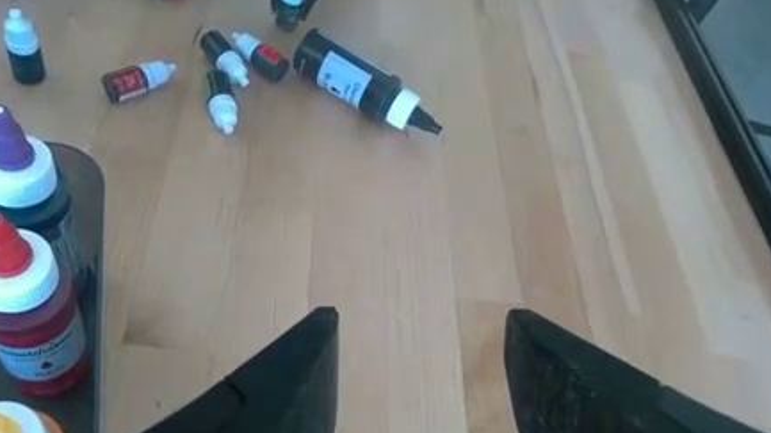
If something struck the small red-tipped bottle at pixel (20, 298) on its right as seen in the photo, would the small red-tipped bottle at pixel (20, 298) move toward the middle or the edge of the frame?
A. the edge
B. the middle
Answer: A
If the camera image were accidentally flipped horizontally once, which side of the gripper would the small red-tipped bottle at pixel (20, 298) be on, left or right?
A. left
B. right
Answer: B
